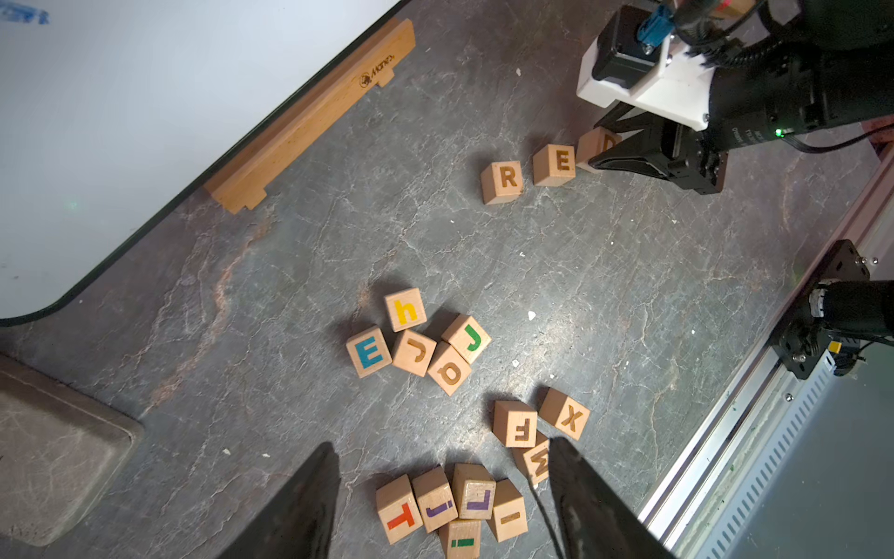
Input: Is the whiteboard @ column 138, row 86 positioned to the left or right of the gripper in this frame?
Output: left
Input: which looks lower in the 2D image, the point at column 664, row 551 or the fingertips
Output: the point at column 664, row 551
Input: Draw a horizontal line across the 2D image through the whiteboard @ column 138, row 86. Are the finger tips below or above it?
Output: below
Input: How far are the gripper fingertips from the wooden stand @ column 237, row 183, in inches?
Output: 8.2 inches
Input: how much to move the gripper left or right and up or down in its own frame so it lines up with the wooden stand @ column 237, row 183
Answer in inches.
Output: left: 5.4 inches; up: 1.8 inches
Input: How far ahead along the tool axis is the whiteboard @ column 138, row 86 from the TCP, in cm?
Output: 12.2 centimetres
